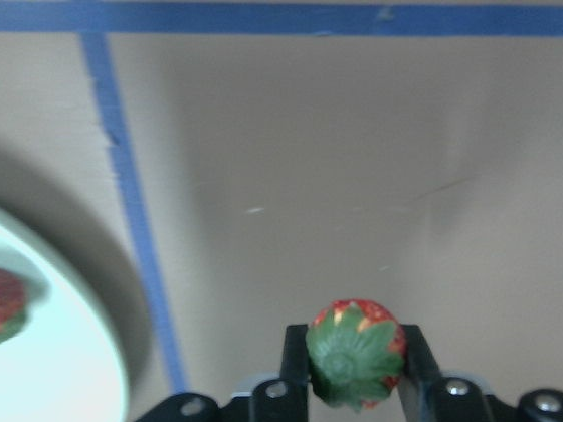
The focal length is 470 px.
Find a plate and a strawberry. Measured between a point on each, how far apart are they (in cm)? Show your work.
Plate: pixel (58, 384), depth ≈ 23.5 cm
Strawberry: pixel (356, 342), depth ≈ 12.6 cm
Gap across the image ≈ 14.8 cm
Depth gap = 23.5 - 12.6 = 10.9 cm
Straight-line distance = sqrt(gap across the image^2 + depth gap^2) = sqrt(14.8^2 + 10.9^2) = 18.4 cm
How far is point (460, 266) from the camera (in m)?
0.209
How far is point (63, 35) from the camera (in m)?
0.161
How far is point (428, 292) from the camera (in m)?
0.217
